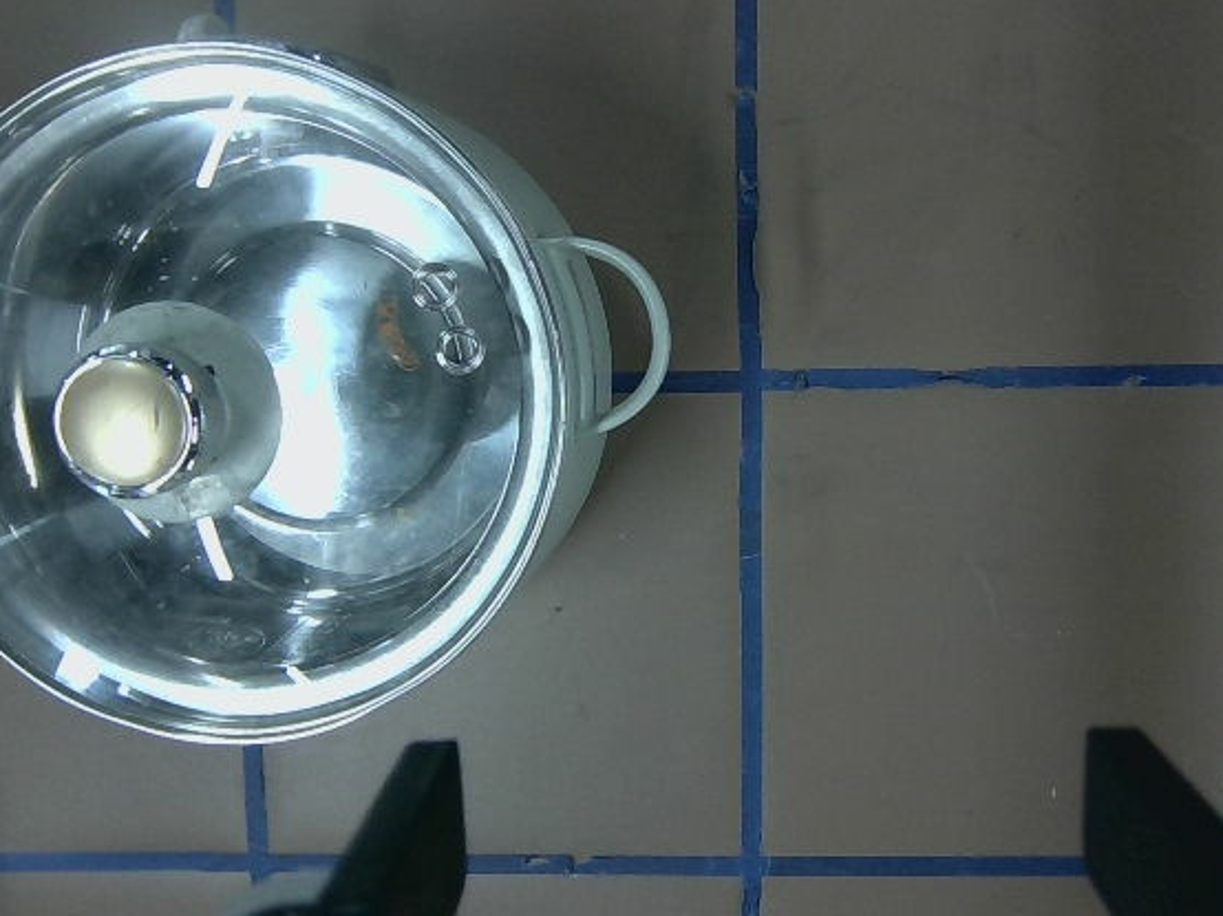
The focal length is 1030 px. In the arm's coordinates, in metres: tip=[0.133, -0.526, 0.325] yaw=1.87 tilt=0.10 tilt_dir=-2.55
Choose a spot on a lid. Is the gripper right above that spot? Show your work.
Lid: at (268, 387)
Going straight down, the gripper lands at: (739, 496)
Offset right in the image ≈ -0.148 m
Offset up in the image ≈ 0.058 m
Image right, in the arm's axes = (cos(yaw), sin(yaw)) = (cos(1.87), sin(1.87)) = (-0.295, 0.956)
Image up, in the arm's axes = (-sin(yaw), cos(yaw)) = (-0.956, -0.295)
Move = offset right * image right + offset up * image up = -0.148 * (-0.295, 0.956) + 0.058 * (-0.956, -0.295) = (-0.012, -0.159) m
New position = tip + move = (0.133, -0.526) + (-0.012, -0.159) = (0.121, -0.685) m
Length of the move = sqrt((-0.012)^2 + (-0.159)^2) = 0.159 m
Lined up (within 0.02 m)? 0.159 >= 0.02, so no
